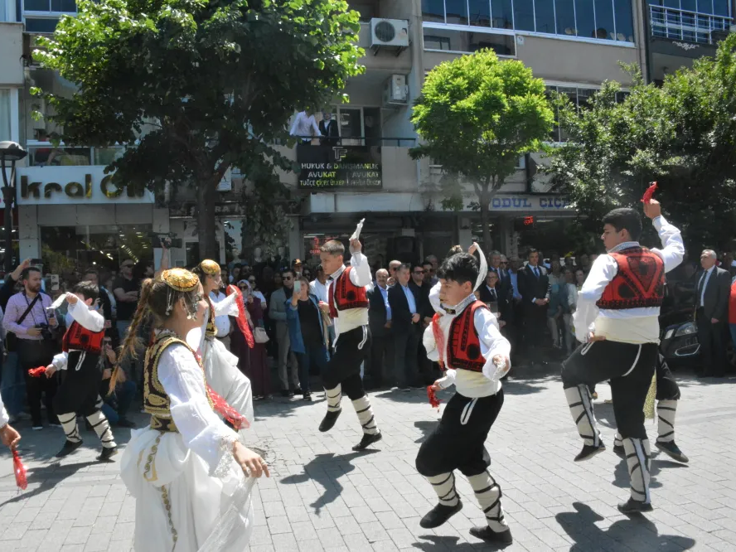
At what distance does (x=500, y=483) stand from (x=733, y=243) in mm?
11415

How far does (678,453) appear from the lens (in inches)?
220

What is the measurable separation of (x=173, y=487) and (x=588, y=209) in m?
12.9

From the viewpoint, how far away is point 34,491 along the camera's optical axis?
547cm

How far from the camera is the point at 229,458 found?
2.74 m

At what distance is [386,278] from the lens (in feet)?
34.5

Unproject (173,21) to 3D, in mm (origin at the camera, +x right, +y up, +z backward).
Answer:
(-2544, 3324, -8482)

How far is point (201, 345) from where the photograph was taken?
200 inches

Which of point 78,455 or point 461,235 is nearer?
point 78,455

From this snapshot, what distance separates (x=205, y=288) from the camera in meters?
6.15

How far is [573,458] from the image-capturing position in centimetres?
593

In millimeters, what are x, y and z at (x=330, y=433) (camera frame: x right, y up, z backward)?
(-420, -1752, -7241)

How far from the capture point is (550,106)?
16.8m

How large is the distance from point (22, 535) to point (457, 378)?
3.22 meters

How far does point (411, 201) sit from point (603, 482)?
11.6m

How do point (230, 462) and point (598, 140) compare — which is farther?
point (598, 140)

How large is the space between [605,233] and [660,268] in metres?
0.46

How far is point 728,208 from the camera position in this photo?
13396 millimetres

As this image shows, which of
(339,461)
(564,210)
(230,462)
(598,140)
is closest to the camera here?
(230,462)

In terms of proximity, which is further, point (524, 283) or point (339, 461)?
point (524, 283)

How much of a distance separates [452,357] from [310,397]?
592 cm

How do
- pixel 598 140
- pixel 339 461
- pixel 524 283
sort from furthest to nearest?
pixel 598 140 → pixel 524 283 → pixel 339 461

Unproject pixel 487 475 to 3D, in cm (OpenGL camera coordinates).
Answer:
(74, -123, -406)
